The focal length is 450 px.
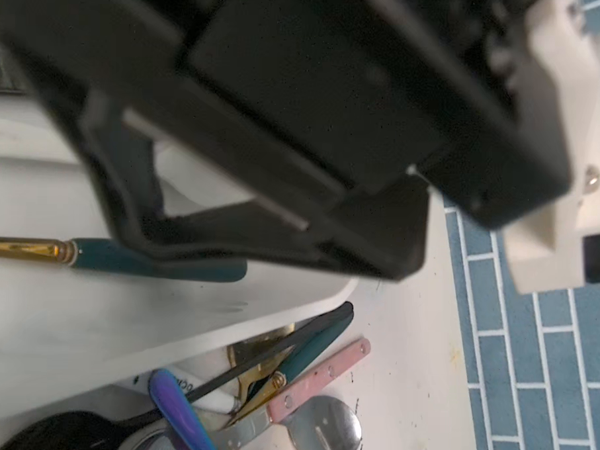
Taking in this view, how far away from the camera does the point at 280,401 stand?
0.255 metres

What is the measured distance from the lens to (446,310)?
1.731 ft

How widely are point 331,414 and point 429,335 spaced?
0.241 m

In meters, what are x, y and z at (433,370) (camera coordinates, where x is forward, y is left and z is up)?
(0.473, -0.150, -0.151)

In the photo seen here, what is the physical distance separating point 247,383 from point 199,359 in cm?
3.3

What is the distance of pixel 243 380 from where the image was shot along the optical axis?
0.251 metres

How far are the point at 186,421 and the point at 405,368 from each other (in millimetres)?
264

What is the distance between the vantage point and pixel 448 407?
0.491 meters

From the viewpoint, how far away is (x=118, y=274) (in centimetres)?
20.8

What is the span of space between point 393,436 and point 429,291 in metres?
0.169

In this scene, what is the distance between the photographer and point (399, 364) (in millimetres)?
408

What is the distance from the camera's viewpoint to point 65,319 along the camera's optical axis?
7.53 inches

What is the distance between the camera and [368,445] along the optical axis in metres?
0.347

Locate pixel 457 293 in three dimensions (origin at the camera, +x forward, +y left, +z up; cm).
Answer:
(57.9, -21.8, -8.8)

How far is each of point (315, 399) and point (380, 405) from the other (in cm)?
11.5

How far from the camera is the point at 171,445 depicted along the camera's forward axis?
0.201 m

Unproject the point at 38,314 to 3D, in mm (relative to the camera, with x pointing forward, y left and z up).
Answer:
(185, 92, -31)

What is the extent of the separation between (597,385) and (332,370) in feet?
1.264
